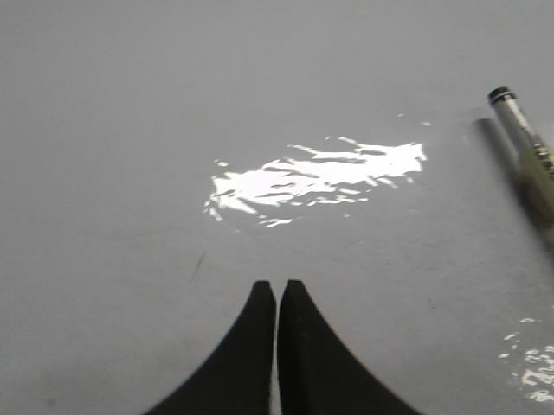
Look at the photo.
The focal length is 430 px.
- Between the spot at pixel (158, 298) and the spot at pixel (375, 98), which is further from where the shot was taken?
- the spot at pixel (375, 98)
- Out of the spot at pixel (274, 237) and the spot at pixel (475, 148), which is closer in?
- the spot at pixel (274, 237)
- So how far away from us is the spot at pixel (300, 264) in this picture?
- 220 mm
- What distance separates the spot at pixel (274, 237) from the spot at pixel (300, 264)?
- 20 mm
